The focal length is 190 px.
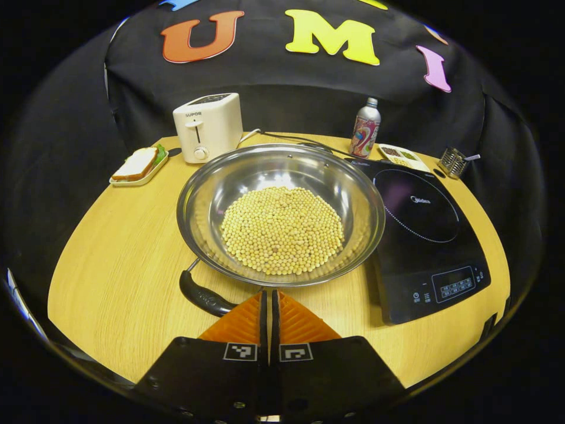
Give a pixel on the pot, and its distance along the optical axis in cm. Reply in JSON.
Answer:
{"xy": [281, 215], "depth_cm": 27.7}

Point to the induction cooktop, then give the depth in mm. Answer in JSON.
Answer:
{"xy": [429, 235], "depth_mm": 210}

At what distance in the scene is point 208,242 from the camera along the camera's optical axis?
21.6cm

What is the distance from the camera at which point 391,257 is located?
0.19 metres

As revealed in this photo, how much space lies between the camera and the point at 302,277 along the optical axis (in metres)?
0.20

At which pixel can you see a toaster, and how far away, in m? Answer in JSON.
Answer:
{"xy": [208, 126], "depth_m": 0.315}

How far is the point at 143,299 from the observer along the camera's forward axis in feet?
0.56

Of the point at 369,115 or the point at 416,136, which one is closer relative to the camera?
the point at 369,115

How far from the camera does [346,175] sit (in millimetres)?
272

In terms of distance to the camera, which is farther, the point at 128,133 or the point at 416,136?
the point at 416,136

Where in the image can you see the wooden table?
(117, 282)

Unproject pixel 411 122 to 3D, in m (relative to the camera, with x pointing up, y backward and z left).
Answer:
(0.419, -0.553, -0.532)

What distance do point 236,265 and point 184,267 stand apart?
0.08 metres

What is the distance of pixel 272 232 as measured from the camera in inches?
10.10

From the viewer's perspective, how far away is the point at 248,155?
29.4cm

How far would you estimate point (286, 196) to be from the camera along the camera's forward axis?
1.000 ft

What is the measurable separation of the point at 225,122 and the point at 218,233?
0.845ft

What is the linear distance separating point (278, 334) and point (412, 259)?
0.634 ft

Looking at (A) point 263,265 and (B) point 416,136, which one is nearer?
(A) point 263,265

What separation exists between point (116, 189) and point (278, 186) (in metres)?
0.39

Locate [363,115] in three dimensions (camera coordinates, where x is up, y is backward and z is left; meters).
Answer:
(0.257, -0.360, -0.193)
